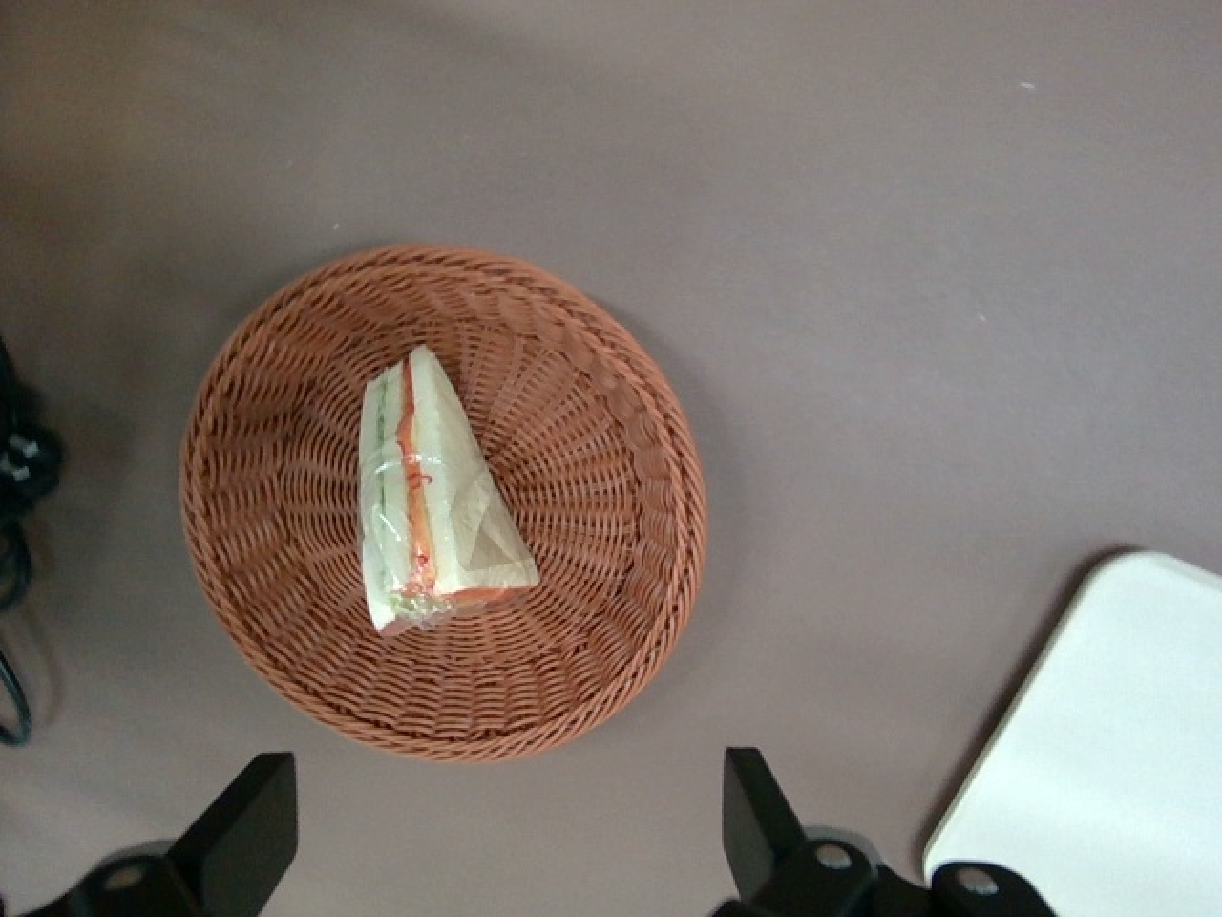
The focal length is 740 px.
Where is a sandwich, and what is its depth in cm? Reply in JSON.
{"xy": [430, 505], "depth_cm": 35.0}
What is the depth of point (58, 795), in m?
0.524
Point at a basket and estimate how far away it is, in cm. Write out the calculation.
Location: (594, 595)
Endpoints: (182, 503), (705, 503)
Span in the image = 705 - 182 = 523 px
Real span: about 28.7 cm
Distance = focal length * real span / span in the image = 740 * 28.7 / 523 = 40.6 cm
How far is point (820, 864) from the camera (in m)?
0.102
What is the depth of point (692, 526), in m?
0.391
